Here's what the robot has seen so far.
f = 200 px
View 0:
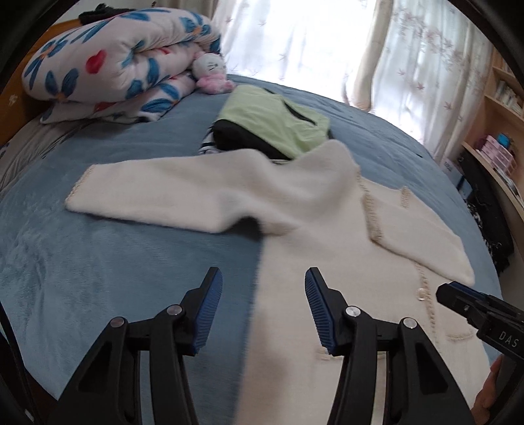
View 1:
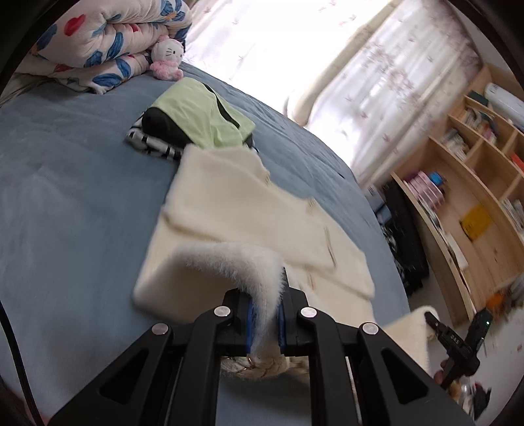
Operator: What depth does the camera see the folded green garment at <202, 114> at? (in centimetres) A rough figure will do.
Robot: 42 centimeters
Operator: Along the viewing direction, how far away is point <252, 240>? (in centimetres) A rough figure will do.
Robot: 36 centimeters
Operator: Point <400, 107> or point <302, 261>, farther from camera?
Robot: Point <400, 107>
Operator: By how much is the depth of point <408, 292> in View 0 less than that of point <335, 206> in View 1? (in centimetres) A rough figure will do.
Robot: 51 centimeters
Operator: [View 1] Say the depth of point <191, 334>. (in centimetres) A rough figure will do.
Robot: 7 centimeters
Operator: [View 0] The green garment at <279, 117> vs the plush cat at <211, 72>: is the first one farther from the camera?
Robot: Nope
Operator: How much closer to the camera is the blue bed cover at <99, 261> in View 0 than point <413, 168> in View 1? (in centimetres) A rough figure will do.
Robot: 104 centimeters
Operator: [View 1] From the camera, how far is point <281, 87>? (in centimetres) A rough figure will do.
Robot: 111 centimeters
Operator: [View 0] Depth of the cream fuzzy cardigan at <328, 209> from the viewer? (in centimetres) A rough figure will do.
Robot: 32 centimeters
